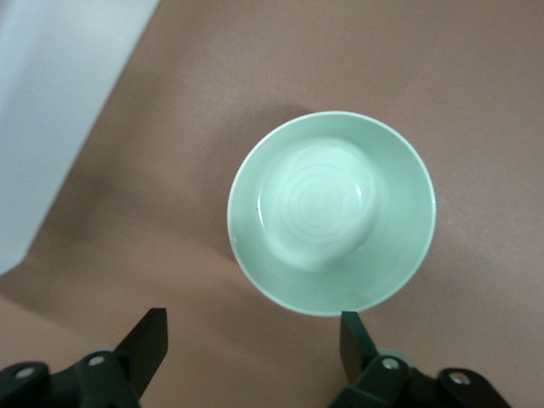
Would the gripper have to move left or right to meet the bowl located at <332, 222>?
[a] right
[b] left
[a] right
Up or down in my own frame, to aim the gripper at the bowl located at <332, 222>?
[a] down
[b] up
[b] up
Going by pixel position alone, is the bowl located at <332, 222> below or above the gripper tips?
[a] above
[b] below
[a] above
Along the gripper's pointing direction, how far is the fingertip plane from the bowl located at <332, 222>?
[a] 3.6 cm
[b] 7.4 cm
[b] 7.4 cm
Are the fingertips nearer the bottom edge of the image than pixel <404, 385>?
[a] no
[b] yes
[a] no
